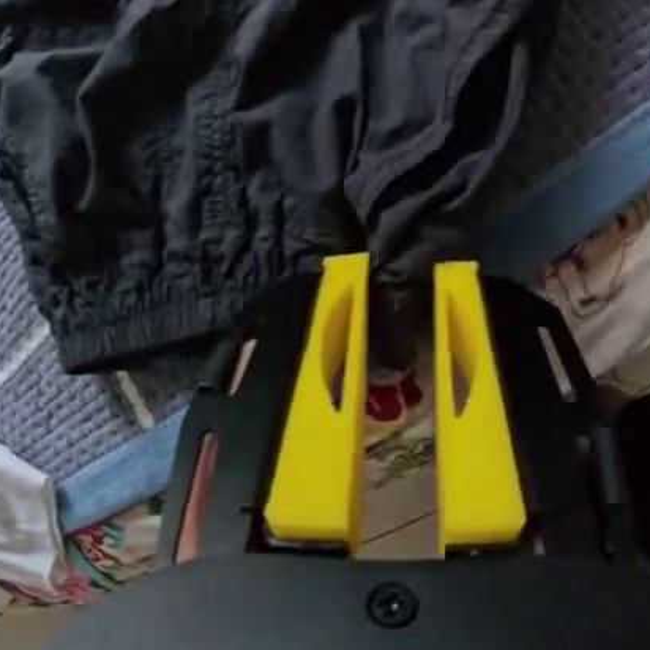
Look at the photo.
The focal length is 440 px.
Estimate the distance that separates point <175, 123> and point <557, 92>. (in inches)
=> 7.6 in
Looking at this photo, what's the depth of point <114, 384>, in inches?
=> 10.1 in
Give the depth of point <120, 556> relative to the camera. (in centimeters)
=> 30.9 cm
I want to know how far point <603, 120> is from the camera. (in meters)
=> 0.164 m
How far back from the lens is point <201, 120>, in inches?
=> 8.0 in
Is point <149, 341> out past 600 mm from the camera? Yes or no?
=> no
